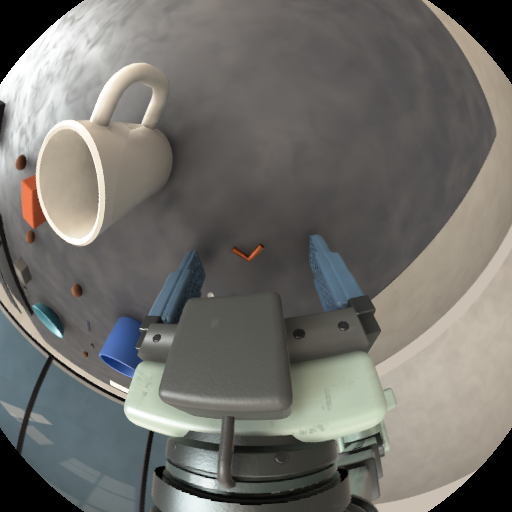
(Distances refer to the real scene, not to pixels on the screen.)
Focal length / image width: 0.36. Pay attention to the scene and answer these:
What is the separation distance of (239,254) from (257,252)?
16 mm

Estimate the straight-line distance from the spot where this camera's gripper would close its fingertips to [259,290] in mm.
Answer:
50

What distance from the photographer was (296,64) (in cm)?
8.0

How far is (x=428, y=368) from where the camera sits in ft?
6.210

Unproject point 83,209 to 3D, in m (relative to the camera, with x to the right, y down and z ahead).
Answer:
(-0.114, -0.031, 0.083)

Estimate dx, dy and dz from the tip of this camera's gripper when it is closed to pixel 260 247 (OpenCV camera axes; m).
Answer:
(0.005, -0.008, 0.000)

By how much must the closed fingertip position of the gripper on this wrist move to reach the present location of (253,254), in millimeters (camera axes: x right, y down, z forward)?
(-1, -2, 4)

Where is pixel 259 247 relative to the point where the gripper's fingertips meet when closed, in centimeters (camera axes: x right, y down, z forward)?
(0.5, -0.8, 0.1)

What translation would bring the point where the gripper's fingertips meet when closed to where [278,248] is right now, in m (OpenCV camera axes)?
(0.022, -0.007, 0.007)

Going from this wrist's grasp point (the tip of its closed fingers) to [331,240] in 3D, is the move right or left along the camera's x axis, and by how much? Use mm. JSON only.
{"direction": "right", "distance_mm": 71}

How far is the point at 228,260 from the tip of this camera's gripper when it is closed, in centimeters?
2.8

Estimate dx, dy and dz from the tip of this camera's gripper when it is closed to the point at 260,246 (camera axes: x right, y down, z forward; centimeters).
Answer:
(0.5, -0.9, 0.0)

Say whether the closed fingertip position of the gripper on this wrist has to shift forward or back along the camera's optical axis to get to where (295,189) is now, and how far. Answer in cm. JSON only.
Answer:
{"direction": "back", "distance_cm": 2.2}

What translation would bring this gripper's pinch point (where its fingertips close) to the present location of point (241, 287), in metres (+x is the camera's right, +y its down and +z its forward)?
(-0.013, 0.032, 0.033)

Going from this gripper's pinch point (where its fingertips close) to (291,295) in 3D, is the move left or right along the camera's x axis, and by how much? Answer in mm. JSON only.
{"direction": "right", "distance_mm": 41}

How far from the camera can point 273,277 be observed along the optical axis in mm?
184

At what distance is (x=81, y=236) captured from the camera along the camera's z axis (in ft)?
0.225

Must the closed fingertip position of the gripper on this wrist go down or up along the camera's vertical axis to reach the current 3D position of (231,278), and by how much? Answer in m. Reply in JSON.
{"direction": "down", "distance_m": 0.022}
